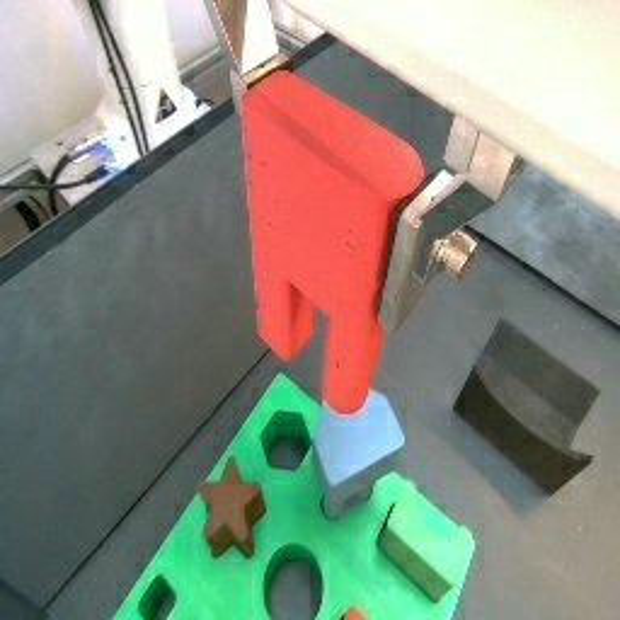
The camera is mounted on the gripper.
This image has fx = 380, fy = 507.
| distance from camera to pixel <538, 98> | 61mm |
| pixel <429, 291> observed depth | 545mm |
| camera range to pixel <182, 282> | 432mm |
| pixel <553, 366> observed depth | 448mm |
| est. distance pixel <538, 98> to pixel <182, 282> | 410mm |
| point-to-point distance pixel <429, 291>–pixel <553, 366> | 167mm |
